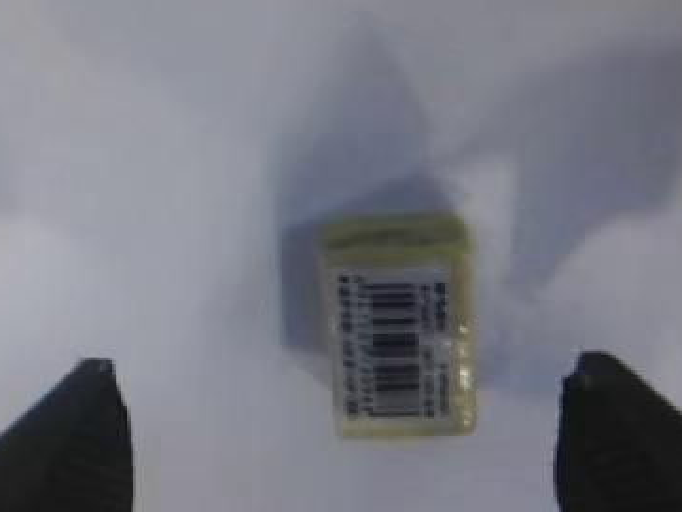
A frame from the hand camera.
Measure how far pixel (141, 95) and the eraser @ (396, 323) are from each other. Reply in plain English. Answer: A straight line from pixel (141, 95) to the eraser @ (396, 323) would be 2.0 in long.
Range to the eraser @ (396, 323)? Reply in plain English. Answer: The camera sees the eraser @ (396, 323) at a depth of 5.4 in.
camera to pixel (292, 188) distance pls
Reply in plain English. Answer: The distance between the lens and pixel (292, 188) is 5.6 in.
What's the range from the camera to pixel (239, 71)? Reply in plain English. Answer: Pixel (239, 71) sits 5.3 in from the camera.
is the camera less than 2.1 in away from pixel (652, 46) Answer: no
